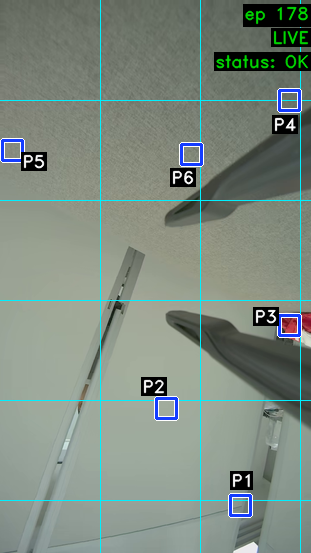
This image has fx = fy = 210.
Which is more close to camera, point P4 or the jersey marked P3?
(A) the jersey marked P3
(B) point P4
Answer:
(B)
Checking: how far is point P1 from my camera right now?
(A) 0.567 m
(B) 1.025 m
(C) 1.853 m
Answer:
(B)
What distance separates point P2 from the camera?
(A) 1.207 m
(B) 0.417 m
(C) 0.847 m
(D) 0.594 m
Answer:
(C)
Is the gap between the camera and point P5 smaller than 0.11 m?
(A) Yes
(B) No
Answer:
(B)
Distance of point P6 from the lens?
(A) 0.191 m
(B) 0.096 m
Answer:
(A)
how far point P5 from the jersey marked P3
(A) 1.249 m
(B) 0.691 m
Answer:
(B)
